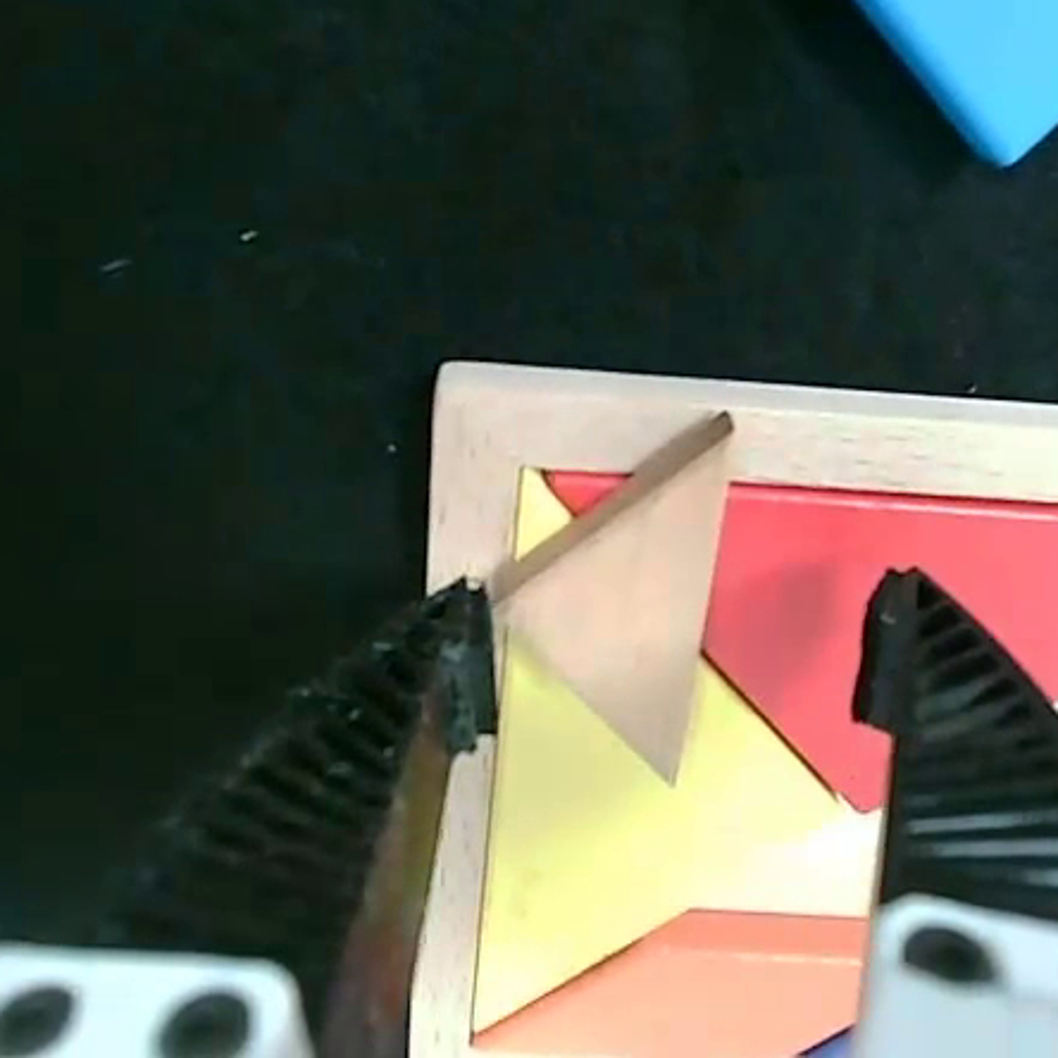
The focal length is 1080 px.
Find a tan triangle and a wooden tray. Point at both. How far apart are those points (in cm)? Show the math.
Tan triangle: pixel (630, 606), depth ≈ 13.6 cm
Wooden tray: pixel (463, 415), depth ≈ 12.5 cm
Difference in the image plane ≈ 3.1 cm
Depth difference = 13.6 − 12.5 = 1.1 cm
Distance = √(difference in the image plane² + depth difference²) = √(3.1² + 1.1²) = 3.3 cm
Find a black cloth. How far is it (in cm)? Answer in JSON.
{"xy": [120, 153], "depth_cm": 11.7}
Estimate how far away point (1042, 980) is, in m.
0.074
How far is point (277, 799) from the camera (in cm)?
9.4
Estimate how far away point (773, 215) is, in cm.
12.3
